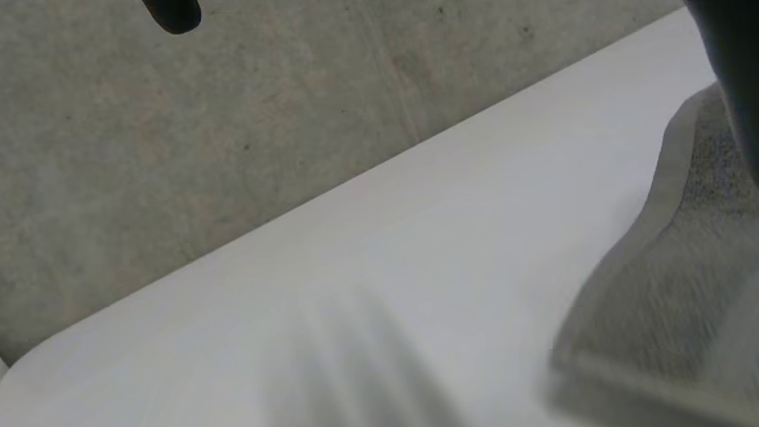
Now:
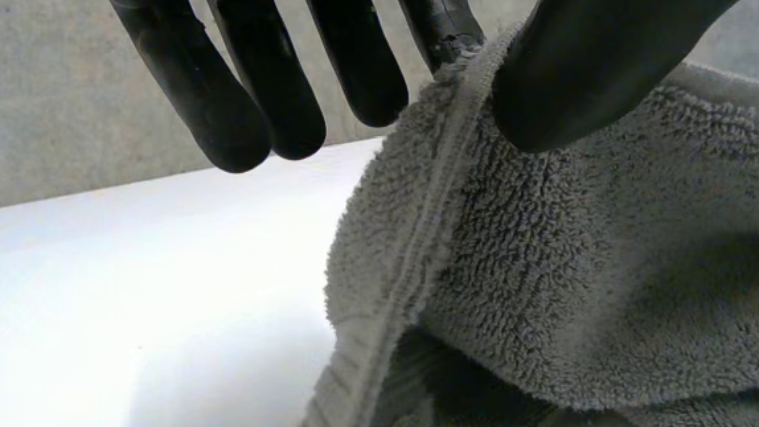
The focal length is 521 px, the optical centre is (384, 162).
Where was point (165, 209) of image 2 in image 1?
[270, 263]
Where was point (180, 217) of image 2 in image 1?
[288, 267]
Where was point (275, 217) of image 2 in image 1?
[382, 242]
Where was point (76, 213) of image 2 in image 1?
[186, 290]
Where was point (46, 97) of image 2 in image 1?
[125, 188]
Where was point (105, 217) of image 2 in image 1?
[216, 286]
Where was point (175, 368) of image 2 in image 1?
[364, 423]
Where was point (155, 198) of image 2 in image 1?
[254, 255]
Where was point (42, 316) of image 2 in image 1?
[209, 402]
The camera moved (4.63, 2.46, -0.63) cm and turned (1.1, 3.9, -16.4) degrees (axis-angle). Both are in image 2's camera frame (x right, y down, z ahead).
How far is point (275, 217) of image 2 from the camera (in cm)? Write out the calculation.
Match in image 1: (382, 242)
Lens distortion: small
Without the rotation = (382, 242) rotated by (-1.1, -3.9, 16.4) degrees = (323, 244)
Shift in x = 323 − 275 = 48 px
Pixels from centre = 323 − 384 = -61 px
Depth = (focal length × move right − pixels from centre × move ahead) / shift = (521 × 4.63 − (-61) × (-0.63)) / 48 = (2412.23 − 38.43) / 48 = 2373.8 / 48 = 49.5 cm
